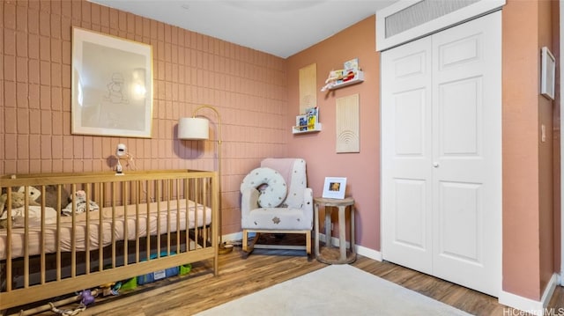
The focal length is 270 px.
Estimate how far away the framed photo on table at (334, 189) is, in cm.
277.9
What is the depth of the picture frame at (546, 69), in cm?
173.1
